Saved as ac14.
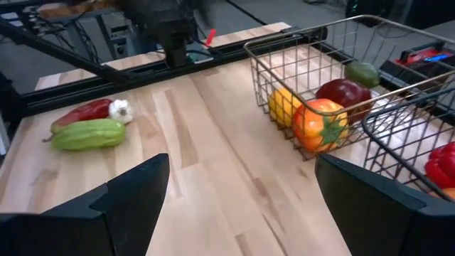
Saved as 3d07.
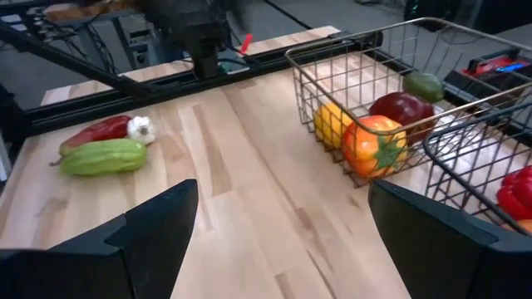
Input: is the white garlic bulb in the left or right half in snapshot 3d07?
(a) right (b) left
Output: b
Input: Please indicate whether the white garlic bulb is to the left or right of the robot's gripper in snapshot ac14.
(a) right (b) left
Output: b
